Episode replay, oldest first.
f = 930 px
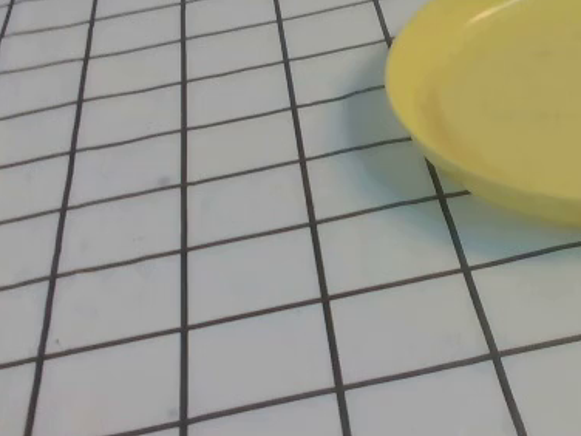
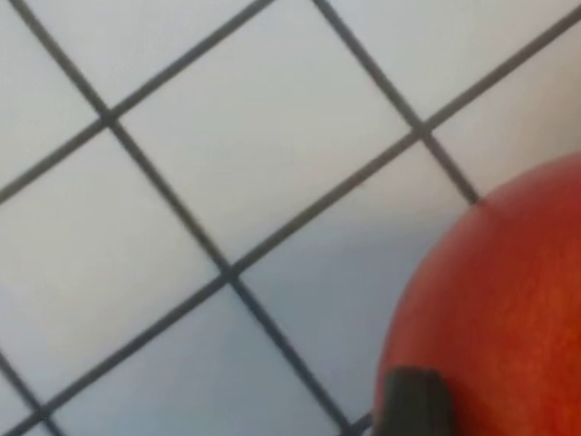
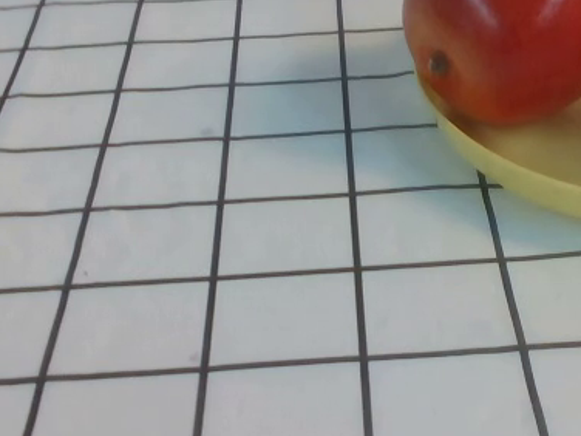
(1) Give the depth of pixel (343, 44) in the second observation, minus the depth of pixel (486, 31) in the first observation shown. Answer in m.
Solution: -0.221 meters
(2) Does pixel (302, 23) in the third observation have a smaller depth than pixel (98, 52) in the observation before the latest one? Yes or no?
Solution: no
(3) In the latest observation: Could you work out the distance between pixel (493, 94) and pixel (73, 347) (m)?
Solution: 0.166 meters
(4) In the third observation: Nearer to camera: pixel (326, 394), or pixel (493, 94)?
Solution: pixel (326, 394)
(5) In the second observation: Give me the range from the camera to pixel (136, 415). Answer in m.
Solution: 0.193 meters
